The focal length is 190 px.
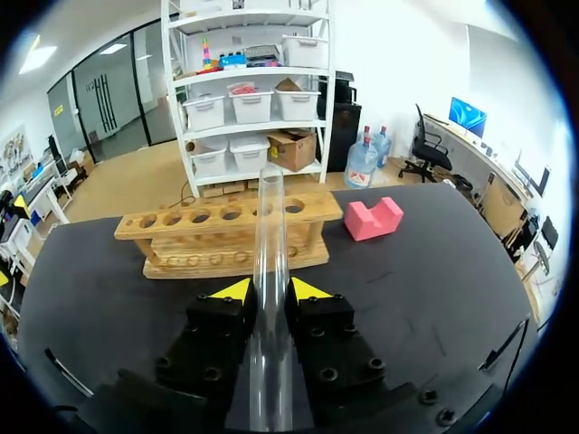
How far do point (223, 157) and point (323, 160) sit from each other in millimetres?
833

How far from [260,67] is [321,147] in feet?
2.84

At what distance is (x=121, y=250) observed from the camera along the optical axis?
0.761 feet

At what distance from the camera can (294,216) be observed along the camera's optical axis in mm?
171

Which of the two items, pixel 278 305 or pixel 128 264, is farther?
pixel 128 264

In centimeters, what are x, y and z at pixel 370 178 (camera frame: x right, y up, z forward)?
(83.5, 28.4, 155.1)

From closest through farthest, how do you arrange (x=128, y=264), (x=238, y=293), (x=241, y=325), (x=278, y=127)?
1. (x=241, y=325)
2. (x=238, y=293)
3. (x=128, y=264)
4. (x=278, y=127)

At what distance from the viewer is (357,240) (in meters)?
0.25

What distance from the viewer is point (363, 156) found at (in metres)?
1.42

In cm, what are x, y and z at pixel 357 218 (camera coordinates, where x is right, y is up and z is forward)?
(10.9, -1.1, 24.2)

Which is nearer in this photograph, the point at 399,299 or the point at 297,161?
the point at 399,299

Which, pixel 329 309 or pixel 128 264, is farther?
pixel 128 264

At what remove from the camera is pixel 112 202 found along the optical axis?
5.128 feet

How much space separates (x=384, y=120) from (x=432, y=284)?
2318 millimetres

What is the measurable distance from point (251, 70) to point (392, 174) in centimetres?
176.6

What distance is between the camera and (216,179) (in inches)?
58.48

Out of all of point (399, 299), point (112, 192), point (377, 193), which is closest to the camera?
point (399, 299)

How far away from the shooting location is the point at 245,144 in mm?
1433

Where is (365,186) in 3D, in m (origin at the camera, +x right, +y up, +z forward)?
(0.796, 0.214, 1.595)

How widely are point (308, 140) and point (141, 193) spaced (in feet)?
5.81

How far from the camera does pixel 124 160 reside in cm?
236.3

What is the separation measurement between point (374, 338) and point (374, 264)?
10.1 centimetres

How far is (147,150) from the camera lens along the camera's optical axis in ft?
8.41
